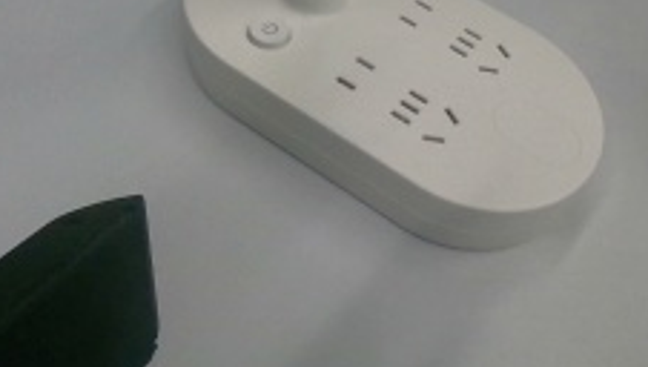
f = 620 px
From the viewpoint of this photo, the spot at (359, 202) is 9.3 inches away.
From the viewpoint of this photo, the spot at (420, 24) is 9.8 inches away.
From the viewpoint of this photo, the spot at (305, 24) is 9.5 inches away.
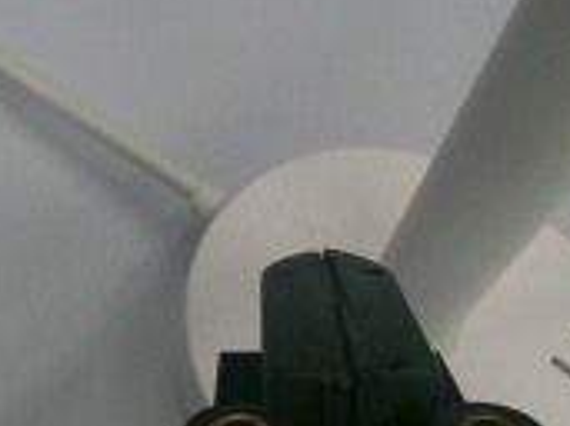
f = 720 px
From the viewpoint of this photo, the spot at (535, 257) is 7.2 inches away.
From the viewpoint of this photo, the spot at (271, 31) is 10.1 inches away.
From the viewpoint of this photo, the spot at (188, 81) is 9.5 inches away.
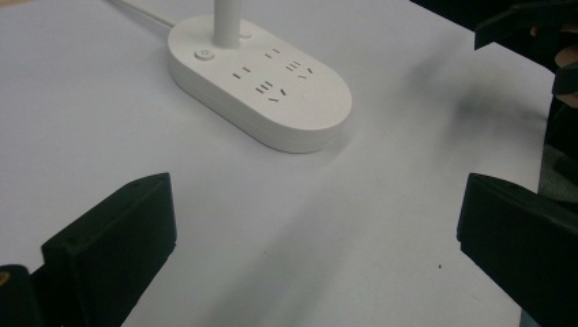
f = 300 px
From the viewpoint of this photo, the spot at (427, 299) is 7.7 inches away.
From the viewpoint of this photo, the spot at (453, 209) is 9.7 inches away.
From the viewpoint of this photo, the spot at (439, 63) is 15.5 inches away.
